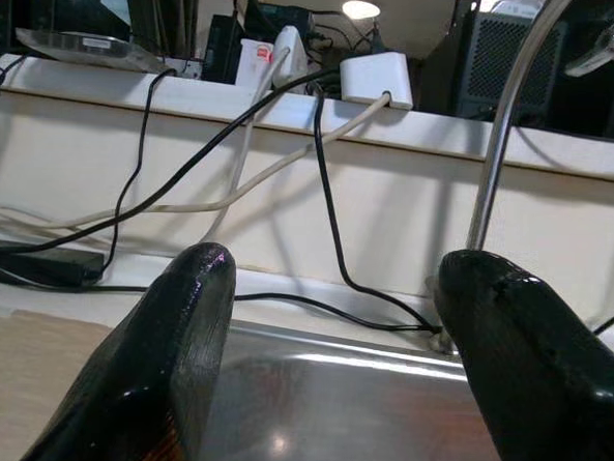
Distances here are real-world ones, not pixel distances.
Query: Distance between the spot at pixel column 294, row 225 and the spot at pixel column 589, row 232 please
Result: ~0.329 m
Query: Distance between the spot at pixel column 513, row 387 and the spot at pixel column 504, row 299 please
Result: ~0.015 m
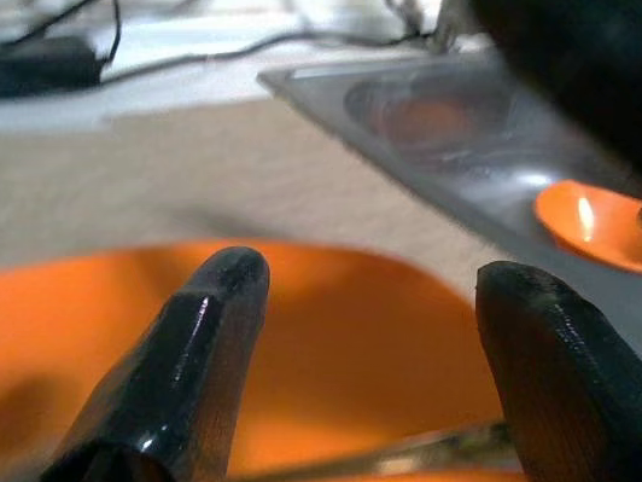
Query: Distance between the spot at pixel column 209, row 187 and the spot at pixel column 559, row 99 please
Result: ~0.214 m
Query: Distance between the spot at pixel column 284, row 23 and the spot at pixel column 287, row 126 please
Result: ~0.207 m
